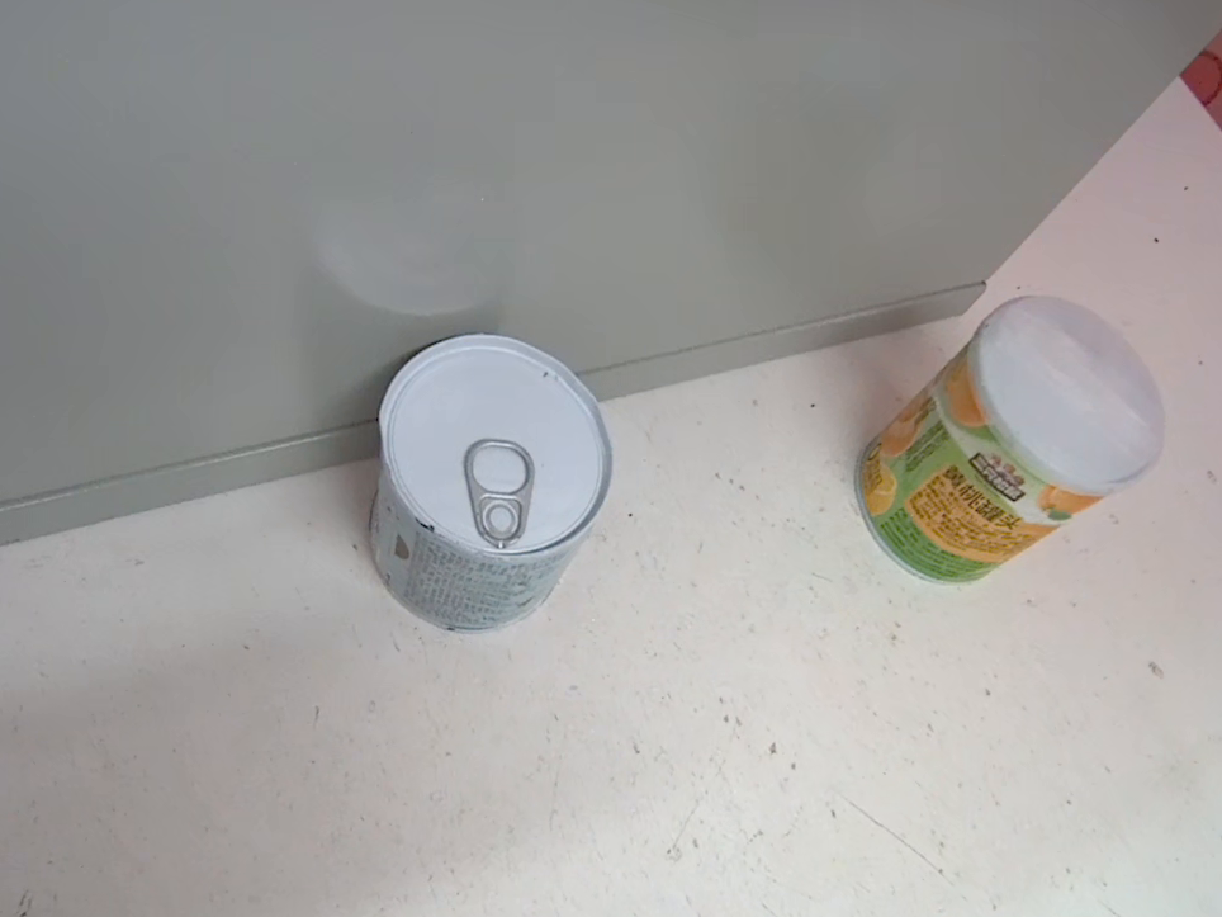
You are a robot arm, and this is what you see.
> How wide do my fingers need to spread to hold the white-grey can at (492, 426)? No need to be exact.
7 cm
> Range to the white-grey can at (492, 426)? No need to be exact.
27 cm
